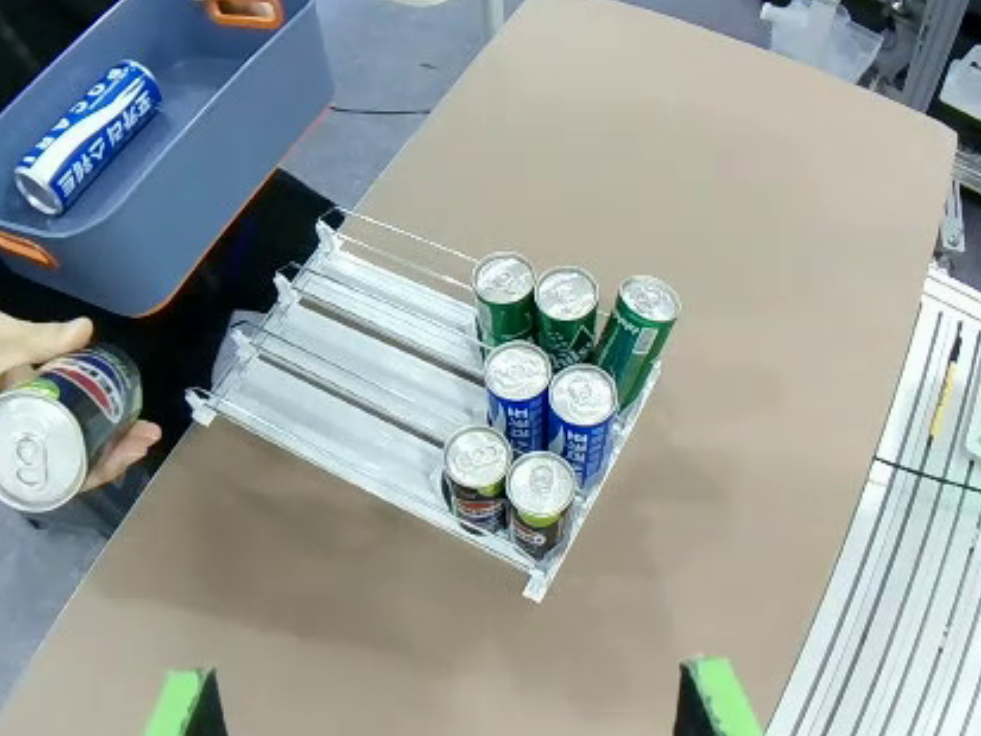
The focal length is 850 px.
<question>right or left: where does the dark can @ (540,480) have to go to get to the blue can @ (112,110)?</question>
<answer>Left.</answer>
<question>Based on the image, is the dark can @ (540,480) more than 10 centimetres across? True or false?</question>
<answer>False.</answer>
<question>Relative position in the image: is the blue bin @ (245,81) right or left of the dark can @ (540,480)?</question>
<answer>Left.</answer>
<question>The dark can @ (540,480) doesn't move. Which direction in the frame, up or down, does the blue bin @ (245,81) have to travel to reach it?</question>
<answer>Down.</answer>
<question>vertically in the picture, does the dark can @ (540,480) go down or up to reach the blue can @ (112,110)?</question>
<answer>Up.</answer>
